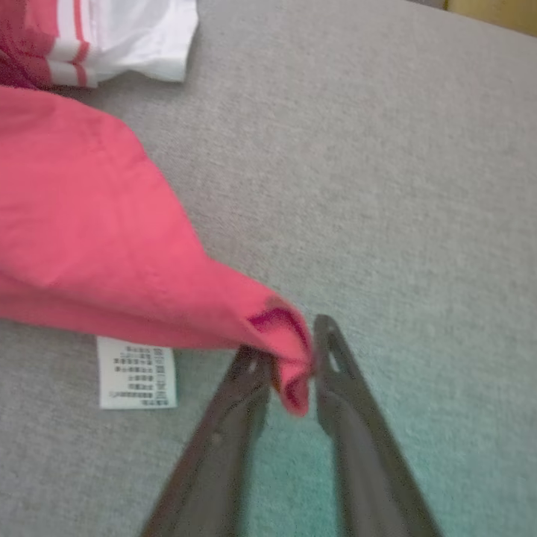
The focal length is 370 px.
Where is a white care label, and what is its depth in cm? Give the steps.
Pixel: (137, 371)
Edge pixels: (98, 373), (175, 373)
Span in pixels = 175 - 98 = 77 px
Real span: about 2.6 cm
Distance = focal length * real span / span in pixels = 370 * 2.6 / 77 = 12.5 cm
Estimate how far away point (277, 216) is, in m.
0.155
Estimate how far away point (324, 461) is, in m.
0.124
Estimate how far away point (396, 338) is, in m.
0.141
